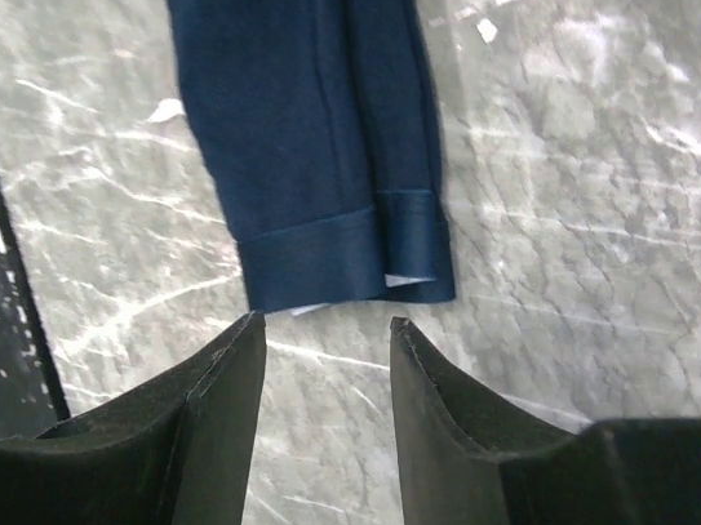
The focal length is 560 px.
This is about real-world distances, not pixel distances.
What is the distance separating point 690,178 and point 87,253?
268 millimetres

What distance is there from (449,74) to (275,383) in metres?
0.15

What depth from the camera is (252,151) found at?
8.46 inches

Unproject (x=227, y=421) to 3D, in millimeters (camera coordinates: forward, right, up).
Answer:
(106, -23, -30)

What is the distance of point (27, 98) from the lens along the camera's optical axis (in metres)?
0.28

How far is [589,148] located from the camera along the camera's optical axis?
201 millimetres

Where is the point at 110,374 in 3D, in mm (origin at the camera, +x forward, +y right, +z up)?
(292, -126, -59)

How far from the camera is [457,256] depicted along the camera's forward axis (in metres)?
0.22

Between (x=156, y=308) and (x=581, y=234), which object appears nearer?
(x=581, y=234)

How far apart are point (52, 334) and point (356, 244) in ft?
0.63

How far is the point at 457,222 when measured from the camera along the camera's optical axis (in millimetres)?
221

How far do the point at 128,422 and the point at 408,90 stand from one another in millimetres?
163

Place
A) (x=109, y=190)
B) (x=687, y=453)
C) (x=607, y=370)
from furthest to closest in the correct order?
1. (x=109, y=190)
2. (x=607, y=370)
3. (x=687, y=453)

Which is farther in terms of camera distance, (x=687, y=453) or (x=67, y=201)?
(x=67, y=201)

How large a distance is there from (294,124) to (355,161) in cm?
2.7

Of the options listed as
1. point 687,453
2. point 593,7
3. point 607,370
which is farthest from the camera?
point 607,370

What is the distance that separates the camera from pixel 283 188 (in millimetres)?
215

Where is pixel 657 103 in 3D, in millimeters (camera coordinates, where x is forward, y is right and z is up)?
(192, 106, 55)

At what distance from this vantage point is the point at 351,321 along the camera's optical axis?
0.24 meters

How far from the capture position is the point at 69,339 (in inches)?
11.70

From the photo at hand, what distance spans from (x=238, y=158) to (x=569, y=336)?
14.5 centimetres

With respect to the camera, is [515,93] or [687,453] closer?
[687,453]

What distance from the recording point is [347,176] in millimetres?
209
